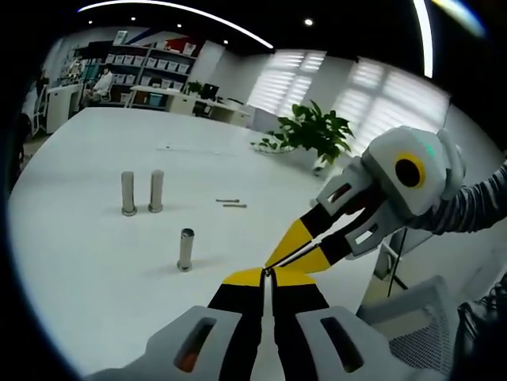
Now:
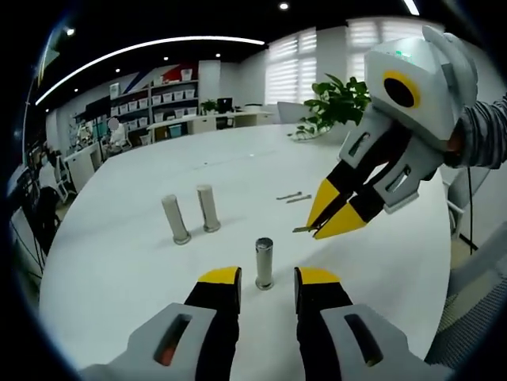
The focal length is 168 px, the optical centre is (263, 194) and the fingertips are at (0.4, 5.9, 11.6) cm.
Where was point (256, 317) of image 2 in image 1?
[174, 293]
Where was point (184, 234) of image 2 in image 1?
[131, 208]
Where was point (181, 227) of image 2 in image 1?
[130, 200]
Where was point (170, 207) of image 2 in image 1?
[127, 182]
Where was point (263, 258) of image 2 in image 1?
[185, 245]
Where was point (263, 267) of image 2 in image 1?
[184, 252]
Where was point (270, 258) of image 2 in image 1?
[190, 246]
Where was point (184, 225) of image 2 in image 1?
[133, 200]
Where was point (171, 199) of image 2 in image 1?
[129, 175]
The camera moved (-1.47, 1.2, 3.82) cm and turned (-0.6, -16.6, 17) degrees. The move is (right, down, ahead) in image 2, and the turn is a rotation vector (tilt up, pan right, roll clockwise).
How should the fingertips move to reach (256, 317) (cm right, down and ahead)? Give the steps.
Match in image 1: (174, 293)
Lens distortion: too large to triangulate
Depth by eye ≈ 12.4 cm
Right of the camera ≈ -0.7 cm
Down from the camera ≈ 11.2 cm
From the fingertips = (right, down, depth) - fingertips = (-0.7, 11.2, 12.4) - (0.4, 5.9, 11.6) = (-1.1, 5.3, 0.8) cm
Is that point where the fingertips would close? no
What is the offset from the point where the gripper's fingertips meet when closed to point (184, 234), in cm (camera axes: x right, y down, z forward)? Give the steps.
Match in image 1: (131, 208)
Lens distortion: too large to triangulate
Depth by eye ≈ 20.2 cm
Right of the camera ≈ -10.5 cm
Down from the camera ≈ 5.4 cm
From the fingertips = (right, down, depth) - fingertips = (-10.5, 5.4, 20.2) - (0.4, 5.9, 11.6) = (-10.9, -0.5, 8.6) cm
Is that point where the fingertips would close? no
